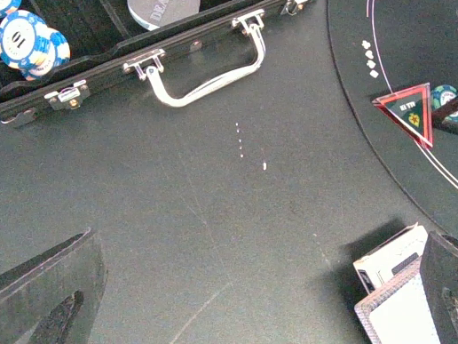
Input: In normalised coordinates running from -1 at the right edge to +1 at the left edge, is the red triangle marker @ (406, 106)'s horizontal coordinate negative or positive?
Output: negative
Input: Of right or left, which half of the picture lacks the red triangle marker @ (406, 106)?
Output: left
